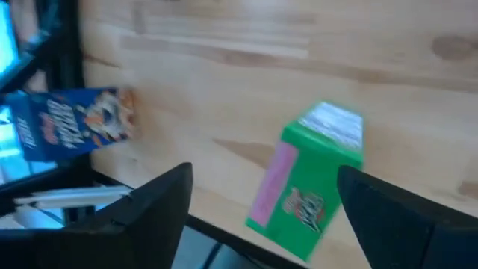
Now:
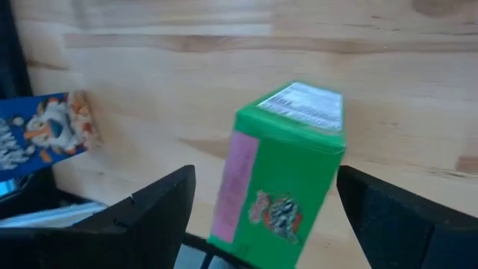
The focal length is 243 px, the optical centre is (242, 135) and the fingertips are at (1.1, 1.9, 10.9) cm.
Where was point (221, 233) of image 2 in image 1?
[258, 218]
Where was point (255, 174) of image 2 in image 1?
[293, 175]
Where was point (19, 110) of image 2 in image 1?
[81, 99]
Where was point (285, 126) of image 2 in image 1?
[320, 141]
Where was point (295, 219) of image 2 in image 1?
[318, 212]
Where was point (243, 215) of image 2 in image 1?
[278, 205]
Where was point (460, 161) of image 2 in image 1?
[462, 185]
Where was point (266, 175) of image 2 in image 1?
[301, 176]
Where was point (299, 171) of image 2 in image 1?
[327, 173]
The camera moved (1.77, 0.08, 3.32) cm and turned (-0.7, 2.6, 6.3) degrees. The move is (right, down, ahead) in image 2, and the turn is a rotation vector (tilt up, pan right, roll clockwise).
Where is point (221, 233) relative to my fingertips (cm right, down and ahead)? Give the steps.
Match in image 1: (258, 218)
Lens distortion: small
Without the rotation = (258, 218) rotated by (0.7, -2.6, -6.3) degrees = (256, 213)
Disparity in x = 256 - 221 = 35 px
Pixels from centre = 256 - 242 = 14 px
Depth = (focal length * move right - pixels from centre * move ahead) / disparity = (243 * 1.77 - 14 * 3.32) / 35 = (430.11 - 46.48) / 35 = 383.63 / 35 = 11.0 cm
Right of the camera = (x - centre x) * depth / focal length = (221 - 242) * 11.0 / 243 = -1.0 cm
Down from the camera = (y - centre y) * depth / focal length = (233 - 135) * 11.0 / 243 = 4.4 cm
Offset = (right, down, depth) - fingertips = (-1.0, 4.4, 11.0) - (1.1, 1.9, 10.9) = (-2.1, 2.5, 0.1) cm
Between the fingers? no
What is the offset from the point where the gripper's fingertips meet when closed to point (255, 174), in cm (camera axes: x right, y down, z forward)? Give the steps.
Match in image 1: (293, 175)
Lens distortion: small
Without the rotation = (293, 175) rotated by (0.7, -2.6, -6.3) degrees = (285, 166)
Disparity in x = 285 - 255 = 30 px
Pixels from centre = 285 - 242 = 43 px
Depth = (focal length * move right - pixels from centre * move ahead) / disparity = (243 * 1.77 - 43 * 3.32) / 30 = (430.11 - 142.76) / 30 = 287.35 / 30 = 9.6 cm
Right of the camera = (x - centre x) * depth / focal length = (255 - 242) * 9.6 / 243 = 0.5 cm
Down from the camera = (y - centre y) * depth / focal length = (174 - 135) * 9.6 / 243 = 1.5 cm
Offset = (right, down, depth) - fingertips = (0.5, 1.5, 9.6) - (1.1, 1.9, 10.9) = (-0.6, -0.4, -1.3) cm
Between the fingers? yes
